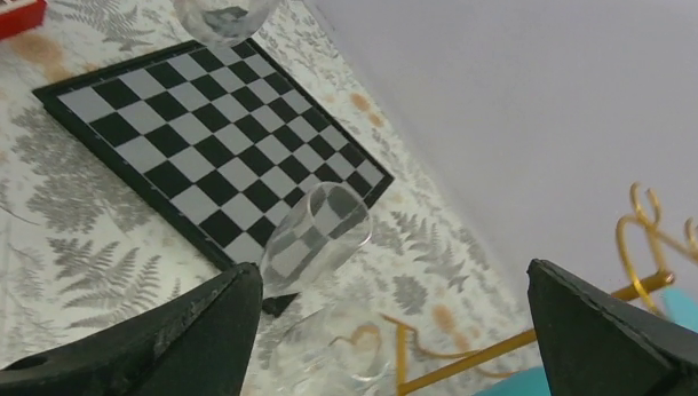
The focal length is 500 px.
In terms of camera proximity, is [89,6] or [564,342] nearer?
[564,342]

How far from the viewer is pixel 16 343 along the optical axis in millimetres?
388

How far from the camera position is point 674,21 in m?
0.58

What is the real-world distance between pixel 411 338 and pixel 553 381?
499 mm

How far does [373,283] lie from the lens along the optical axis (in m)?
0.62

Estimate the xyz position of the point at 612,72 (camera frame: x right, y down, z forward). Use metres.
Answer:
(0.352, -0.168, 0.632)

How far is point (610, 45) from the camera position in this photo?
2.056 feet

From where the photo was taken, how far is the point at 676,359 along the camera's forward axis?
0.231 feet

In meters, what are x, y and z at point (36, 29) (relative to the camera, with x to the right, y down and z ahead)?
(-0.332, -0.180, 0.563)

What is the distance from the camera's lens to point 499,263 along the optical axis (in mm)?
801

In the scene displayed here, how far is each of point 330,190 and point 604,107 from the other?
0.48 m

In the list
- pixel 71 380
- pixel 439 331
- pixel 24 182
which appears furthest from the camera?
pixel 439 331

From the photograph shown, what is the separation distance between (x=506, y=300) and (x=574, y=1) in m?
0.45

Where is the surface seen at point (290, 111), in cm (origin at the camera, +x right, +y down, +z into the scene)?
(-7.8, -11.7, 68.7)

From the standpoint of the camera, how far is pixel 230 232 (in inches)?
20.61

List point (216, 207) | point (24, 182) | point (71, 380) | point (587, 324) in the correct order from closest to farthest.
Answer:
point (71, 380) < point (587, 324) < point (24, 182) < point (216, 207)

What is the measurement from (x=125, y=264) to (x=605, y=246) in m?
0.62

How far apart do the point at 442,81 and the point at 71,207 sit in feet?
1.82

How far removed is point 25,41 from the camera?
0.55 meters

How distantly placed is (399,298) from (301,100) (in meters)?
0.31

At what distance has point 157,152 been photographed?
0.53m

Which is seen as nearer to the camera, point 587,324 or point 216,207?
point 587,324

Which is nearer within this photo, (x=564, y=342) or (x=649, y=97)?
(x=564, y=342)
